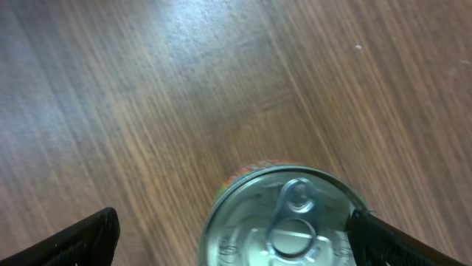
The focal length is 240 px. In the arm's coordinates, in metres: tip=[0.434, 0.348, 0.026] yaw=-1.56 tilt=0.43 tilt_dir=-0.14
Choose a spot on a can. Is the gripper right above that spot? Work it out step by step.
Can: at (284, 207)
Where the gripper would land: (232, 213)
Gap right in the image ≈ 0.021 m
Gap up in the image ≈ 0.004 m
Image right, in the arm's axes = (cos(yaw), sin(yaw)) = (cos(-1.56), sin(-1.56)) = (0.011, -1.000)
Image up, in the arm's axes = (-sin(yaw), cos(yaw)) = (1.000, 0.011)
Move = gap right × image right + gap up × image up = 0.021 × (0.011, -1.000) + 0.004 × (1.000, 0.011) = (0.004, -0.021) m
Goal = tip + move = (0.434, 0.348) + (0.004, -0.021) = (0.438, 0.327) m
Length of the move = √(0.004² + (-0.021)²) = 0.021 m
Lined up (within 0.02 m)? 0.021 ≥ 0.02, so no
